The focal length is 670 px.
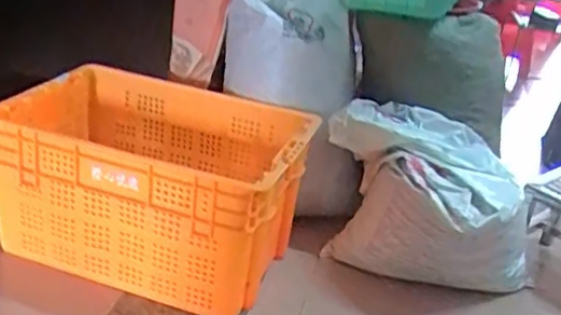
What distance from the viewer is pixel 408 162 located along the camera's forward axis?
145.2cm

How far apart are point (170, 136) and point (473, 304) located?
79.0 centimetres

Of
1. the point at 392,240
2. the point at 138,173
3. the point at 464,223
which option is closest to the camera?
the point at 138,173

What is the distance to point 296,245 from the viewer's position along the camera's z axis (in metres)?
1.635

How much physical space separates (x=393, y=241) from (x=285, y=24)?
1.709 feet

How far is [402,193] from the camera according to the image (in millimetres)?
1405

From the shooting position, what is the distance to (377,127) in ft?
4.806

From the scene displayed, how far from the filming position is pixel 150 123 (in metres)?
1.605

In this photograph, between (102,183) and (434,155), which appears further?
(434,155)

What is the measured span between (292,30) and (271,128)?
229mm

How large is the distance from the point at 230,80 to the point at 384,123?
364mm

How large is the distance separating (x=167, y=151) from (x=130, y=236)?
1.230 feet

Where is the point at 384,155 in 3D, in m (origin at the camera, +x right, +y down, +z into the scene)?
(0.234, -0.004, 1.516)

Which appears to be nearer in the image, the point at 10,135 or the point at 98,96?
the point at 10,135

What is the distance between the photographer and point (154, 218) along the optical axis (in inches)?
48.70

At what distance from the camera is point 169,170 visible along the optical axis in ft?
3.835

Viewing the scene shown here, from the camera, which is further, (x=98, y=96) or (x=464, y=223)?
(x=98, y=96)

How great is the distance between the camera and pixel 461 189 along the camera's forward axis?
54.17 inches

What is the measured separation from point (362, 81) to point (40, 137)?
828 millimetres

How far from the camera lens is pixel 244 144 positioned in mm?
1533

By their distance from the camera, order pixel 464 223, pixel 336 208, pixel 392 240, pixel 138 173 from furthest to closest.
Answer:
pixel 336 208 → pixel 392 240 → pixel 464 223 → pixel 138 173

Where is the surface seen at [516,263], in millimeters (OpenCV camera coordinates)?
(520, 234, 1500)

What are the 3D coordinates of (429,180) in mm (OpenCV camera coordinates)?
(306, 48, 1397)
